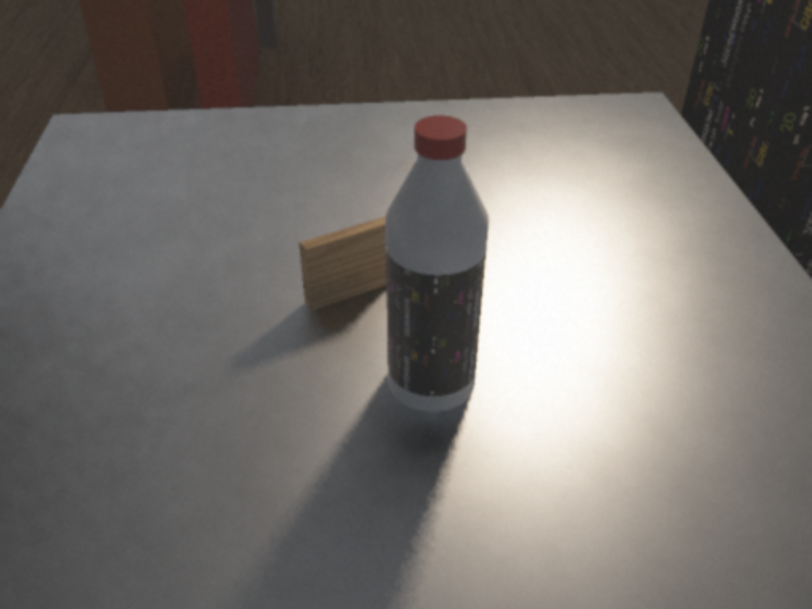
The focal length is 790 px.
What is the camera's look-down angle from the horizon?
around 39°

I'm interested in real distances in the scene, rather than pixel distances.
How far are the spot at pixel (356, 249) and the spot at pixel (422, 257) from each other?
around 16.1 centimetres

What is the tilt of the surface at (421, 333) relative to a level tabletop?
around 90°

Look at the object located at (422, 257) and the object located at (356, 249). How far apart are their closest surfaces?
around 8.1 centimetres

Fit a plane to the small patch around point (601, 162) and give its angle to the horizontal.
around 0°

